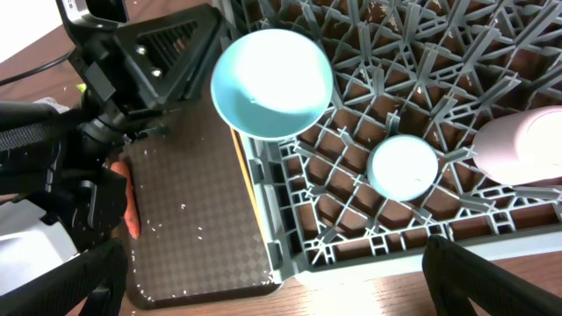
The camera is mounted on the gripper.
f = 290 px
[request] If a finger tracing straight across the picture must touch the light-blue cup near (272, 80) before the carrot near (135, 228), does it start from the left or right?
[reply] Right
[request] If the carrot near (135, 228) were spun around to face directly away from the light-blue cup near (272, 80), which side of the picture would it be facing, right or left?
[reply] Left
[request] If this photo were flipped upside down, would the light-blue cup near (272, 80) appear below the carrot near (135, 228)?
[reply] Yes
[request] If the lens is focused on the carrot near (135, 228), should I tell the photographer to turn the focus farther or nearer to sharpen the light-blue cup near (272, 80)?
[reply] Nearer
